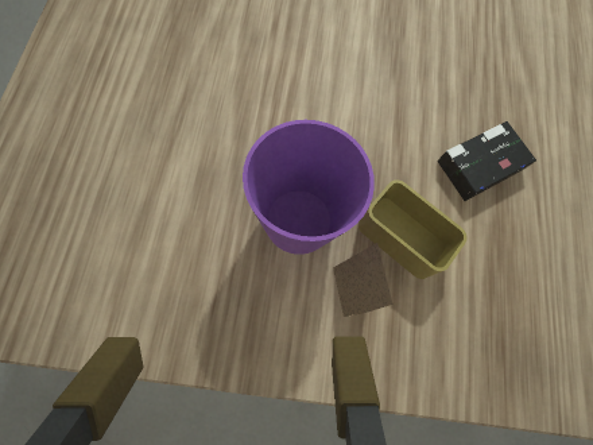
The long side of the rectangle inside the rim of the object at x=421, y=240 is 7.5 centimeters.
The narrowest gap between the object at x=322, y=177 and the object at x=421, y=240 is 1.8 centimeters.
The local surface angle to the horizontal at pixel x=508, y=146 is 0 deg.
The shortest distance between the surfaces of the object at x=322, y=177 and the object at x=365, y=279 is 2.1 centimeters.
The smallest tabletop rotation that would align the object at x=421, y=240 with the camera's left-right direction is 41 deg.
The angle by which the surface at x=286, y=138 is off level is 82 deg.
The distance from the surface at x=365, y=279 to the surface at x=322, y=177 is 9.4 centimeters.
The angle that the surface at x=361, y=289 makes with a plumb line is 15 deg.
